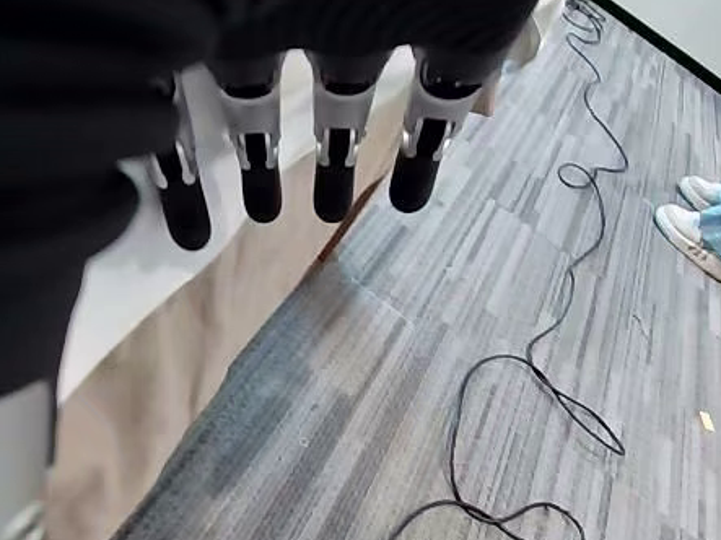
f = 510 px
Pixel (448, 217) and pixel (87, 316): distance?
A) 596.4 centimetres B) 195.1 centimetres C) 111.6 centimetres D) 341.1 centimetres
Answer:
C
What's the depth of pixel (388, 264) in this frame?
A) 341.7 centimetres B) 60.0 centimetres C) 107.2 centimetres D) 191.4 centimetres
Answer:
C
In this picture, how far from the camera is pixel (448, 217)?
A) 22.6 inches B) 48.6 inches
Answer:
B
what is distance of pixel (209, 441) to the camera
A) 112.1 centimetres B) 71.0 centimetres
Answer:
B
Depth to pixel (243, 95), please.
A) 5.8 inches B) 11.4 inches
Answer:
A
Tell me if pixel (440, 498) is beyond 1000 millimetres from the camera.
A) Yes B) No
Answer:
B
